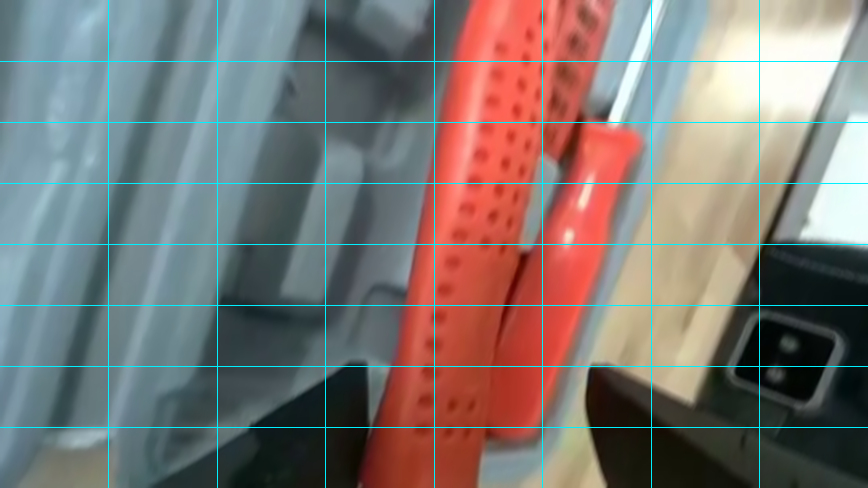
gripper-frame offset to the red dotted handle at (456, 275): left 0.5 cm, up 2.8 cm, back 1.2 cm
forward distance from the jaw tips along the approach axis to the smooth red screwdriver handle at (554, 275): 2.6 cm
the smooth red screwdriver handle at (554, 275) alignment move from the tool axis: right 2.1 cm, up 1.5 cm
